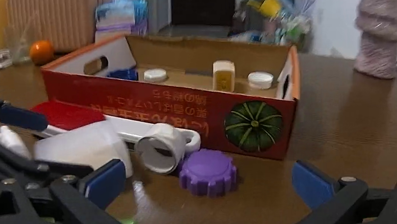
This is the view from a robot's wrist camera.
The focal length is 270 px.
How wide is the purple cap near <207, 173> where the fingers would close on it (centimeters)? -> 5.1 cm
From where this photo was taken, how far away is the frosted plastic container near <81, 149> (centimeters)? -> 22.0 cm
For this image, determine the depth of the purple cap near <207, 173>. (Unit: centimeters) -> 23.2 cm
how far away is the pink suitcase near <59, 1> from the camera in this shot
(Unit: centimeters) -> 56.7 cm
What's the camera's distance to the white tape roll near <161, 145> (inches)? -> 9.9 in
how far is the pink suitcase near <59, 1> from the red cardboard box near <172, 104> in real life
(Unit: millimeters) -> 502 mm
